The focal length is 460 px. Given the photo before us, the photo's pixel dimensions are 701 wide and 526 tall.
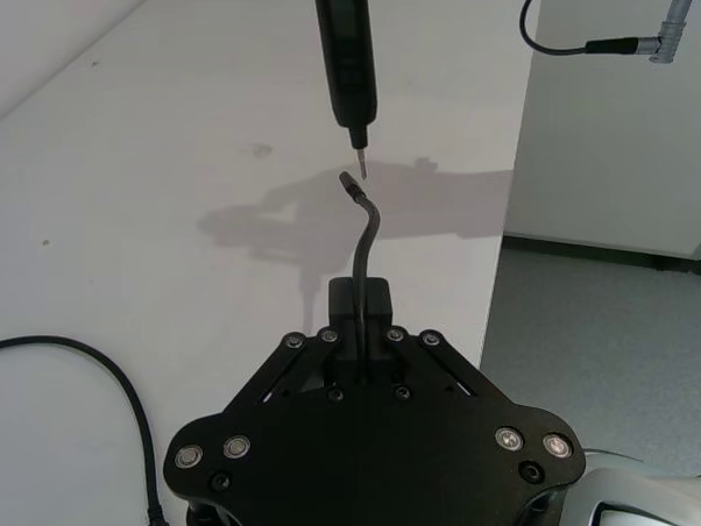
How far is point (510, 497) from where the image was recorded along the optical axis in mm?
94

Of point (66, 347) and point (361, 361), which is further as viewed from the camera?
point (66, 347)

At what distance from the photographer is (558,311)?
124.6 cm

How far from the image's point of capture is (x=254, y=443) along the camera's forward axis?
105 millimetres

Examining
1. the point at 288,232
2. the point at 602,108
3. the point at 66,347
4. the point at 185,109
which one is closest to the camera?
the point at 66,347

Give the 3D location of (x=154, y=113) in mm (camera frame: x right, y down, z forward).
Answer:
(-213, -162, 490)

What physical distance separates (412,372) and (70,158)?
0.418 m

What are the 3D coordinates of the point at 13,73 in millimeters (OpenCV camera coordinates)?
(-373, -209, 494)

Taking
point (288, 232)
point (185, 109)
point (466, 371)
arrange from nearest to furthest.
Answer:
point (466, 371) < point (288, 232) < point (185, 109)

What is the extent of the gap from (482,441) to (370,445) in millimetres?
26

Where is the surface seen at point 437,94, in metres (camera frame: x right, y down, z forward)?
(0.102, -0.198, 0.538)

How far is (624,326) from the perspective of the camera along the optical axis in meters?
1.218

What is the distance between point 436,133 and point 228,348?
12.64 inches

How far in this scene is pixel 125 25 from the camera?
0.669m

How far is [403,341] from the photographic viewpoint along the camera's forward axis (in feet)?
0.489

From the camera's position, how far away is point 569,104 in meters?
1.052

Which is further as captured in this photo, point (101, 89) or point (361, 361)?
point (101, 89)

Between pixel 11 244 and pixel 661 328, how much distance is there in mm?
1408

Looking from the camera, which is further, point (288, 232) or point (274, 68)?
point (274, 68)

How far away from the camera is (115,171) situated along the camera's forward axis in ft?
1.342

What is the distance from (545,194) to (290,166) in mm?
990

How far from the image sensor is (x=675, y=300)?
1295mm

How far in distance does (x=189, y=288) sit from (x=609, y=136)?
1099mm
